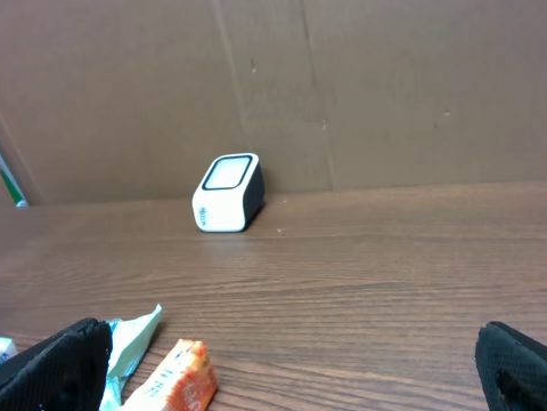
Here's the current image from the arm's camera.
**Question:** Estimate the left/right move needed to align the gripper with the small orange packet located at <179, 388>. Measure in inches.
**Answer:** 3.5 inches left

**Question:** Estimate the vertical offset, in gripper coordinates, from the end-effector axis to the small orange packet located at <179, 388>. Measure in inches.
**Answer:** 6.4 inches down

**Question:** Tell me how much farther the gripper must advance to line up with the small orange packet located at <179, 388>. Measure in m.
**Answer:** 0.115 meters

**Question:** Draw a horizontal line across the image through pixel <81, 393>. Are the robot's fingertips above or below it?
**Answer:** above

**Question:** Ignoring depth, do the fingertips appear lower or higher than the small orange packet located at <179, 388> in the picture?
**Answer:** higher

